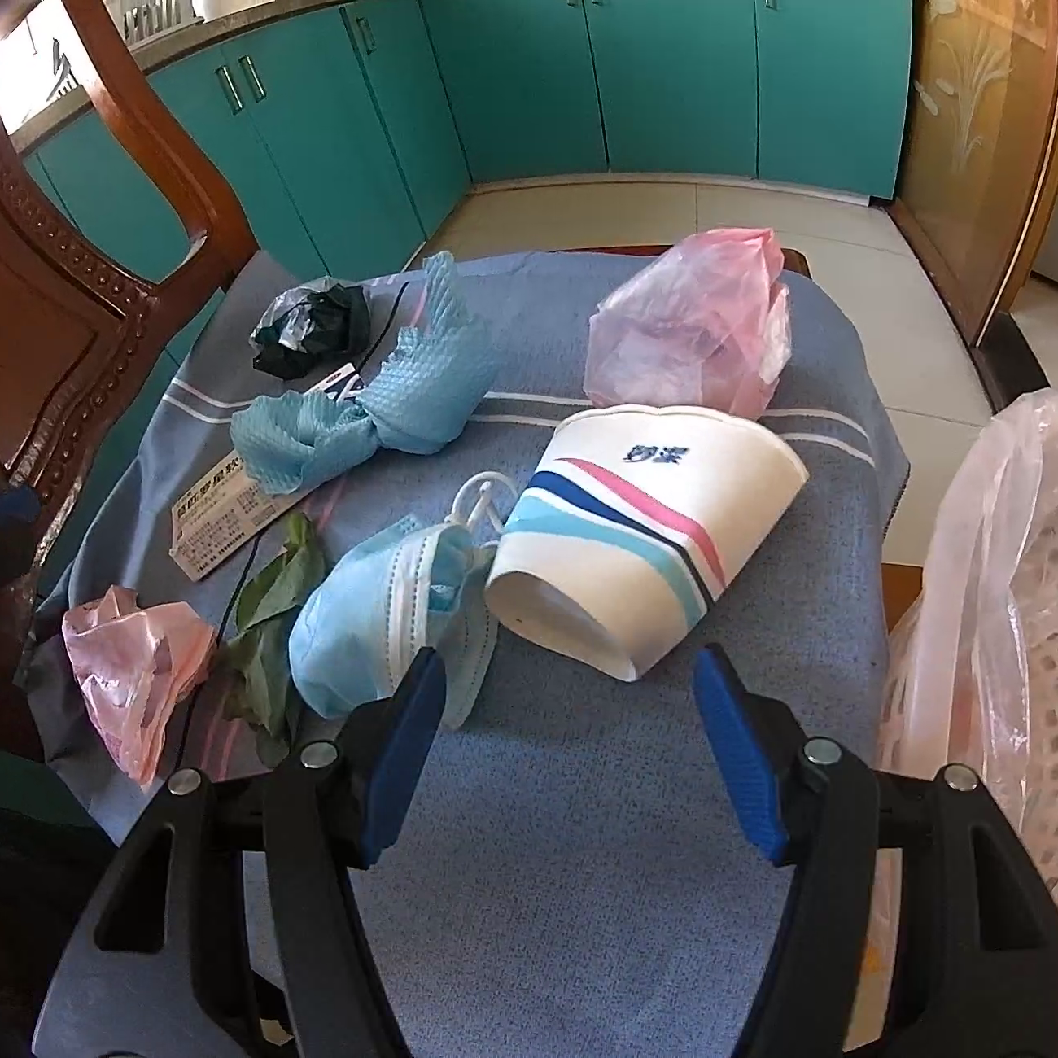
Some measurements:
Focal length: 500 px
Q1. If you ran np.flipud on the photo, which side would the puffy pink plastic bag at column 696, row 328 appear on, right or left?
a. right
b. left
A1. a.

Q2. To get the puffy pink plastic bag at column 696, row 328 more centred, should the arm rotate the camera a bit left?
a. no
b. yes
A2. a.

